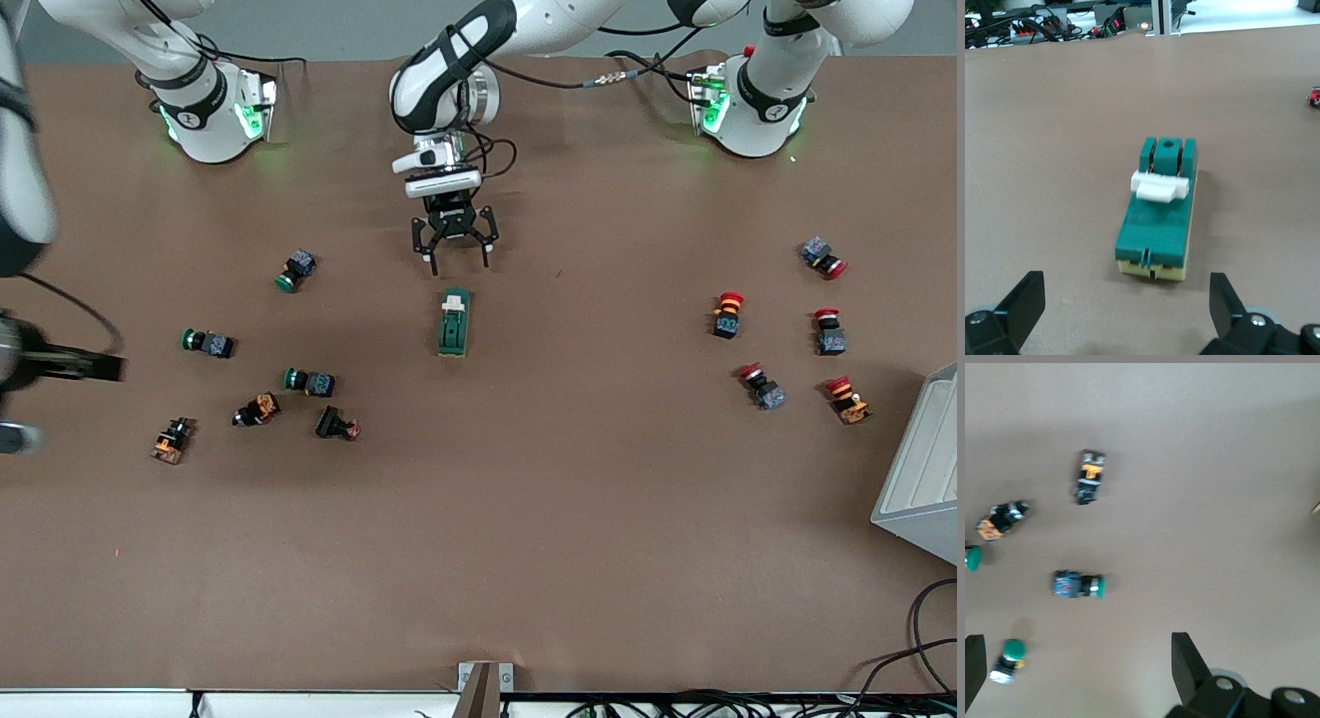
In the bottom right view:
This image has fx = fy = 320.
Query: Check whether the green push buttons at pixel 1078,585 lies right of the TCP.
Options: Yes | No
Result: No
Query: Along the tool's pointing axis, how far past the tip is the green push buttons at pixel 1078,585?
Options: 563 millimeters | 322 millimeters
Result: 322 millimeters
